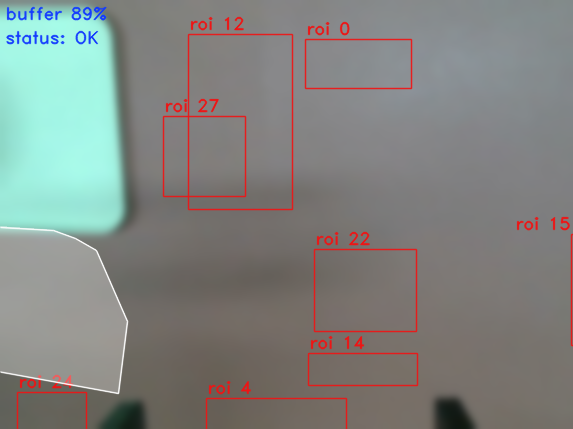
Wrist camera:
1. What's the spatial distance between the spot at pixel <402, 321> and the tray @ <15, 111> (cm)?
about 54.1 centimeters
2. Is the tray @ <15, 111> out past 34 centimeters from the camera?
yes
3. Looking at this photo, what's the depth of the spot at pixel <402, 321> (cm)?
about 61.0 centimeters
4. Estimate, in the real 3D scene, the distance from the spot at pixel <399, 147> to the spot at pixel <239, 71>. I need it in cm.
about 20.6 centimeters
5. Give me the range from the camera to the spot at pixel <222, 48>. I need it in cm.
about 57.6 centimeters
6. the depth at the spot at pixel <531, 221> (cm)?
about 56.4 centimeters
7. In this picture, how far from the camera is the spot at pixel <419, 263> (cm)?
about 59.2 centimeters
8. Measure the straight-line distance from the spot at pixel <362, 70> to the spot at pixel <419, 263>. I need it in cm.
about 23.9 centimeters
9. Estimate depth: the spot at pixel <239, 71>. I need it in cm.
about 57.8 centimeters
